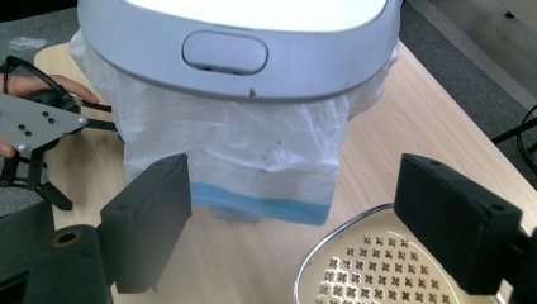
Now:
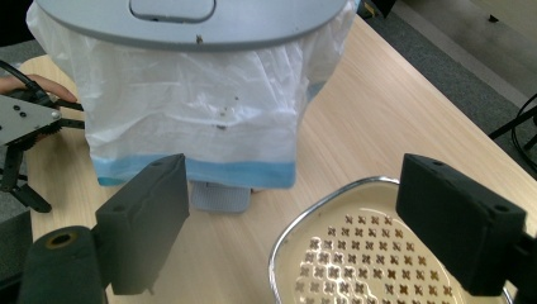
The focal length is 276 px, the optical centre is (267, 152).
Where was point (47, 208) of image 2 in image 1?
[69, 205]
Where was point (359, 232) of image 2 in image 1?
[376, 253]
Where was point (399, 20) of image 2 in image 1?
[413, 11]
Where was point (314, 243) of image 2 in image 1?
[333, 263]
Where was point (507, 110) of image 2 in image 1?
[514, 111]
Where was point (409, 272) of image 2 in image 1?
[422, 295]
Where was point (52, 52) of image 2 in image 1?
[94, 81]
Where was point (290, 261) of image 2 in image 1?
[311, 280]
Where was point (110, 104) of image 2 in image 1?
[152, 137]
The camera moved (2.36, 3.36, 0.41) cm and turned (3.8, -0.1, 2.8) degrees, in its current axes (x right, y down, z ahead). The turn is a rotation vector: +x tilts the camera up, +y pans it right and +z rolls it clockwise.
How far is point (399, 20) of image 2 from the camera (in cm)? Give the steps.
Match in image 1: (413, 11)
Lens distortion: small
Without the rotation = (413, 11) rotated by (-3.8, 0.1, -2.8) degrees = (403, 27)
Disparity in y = 27 - 20 = 7 px, too small to triangulate
Depth by eye ≈ 162.4 cm
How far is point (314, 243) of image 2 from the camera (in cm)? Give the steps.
Match in image 1: (333, 263)
Lens distortion: small
Without the rotation = (333, 263) rotated by (-3.8, 0.1, -2.8) degrees = (341, 281)
Disparity in y = 281 - 243 = 38 px
Pixels from centre = 281 - 152 = 129 px
Depth = (focal length * move down - pixels from centre * move ahead) / disparity = (276 * 3.36 - 129 * 0.41) / 38 = (927.36 - 52.89) / 38 = 874.47 / 38 = 23.0 cm
